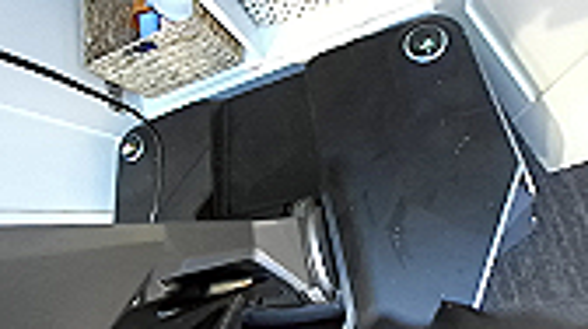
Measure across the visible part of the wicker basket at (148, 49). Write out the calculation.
True size ≈ 36.3 cm
Edge pixels: (85, 49), (243, 49)
Size in pixels = 243 - 85 = 158 px
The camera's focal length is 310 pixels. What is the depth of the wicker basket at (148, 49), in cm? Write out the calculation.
Distance = focal length · true size / size in pixels = 310 · 36.3 / 158 = 71.2 cm
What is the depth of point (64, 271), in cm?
12.0
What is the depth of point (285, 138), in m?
0.52
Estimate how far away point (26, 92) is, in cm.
59.7
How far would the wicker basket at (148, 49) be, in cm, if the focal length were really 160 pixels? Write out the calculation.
Distance = focal length · true size / size in pixels = 160 · 36.3 / 158 = 36.8 cm
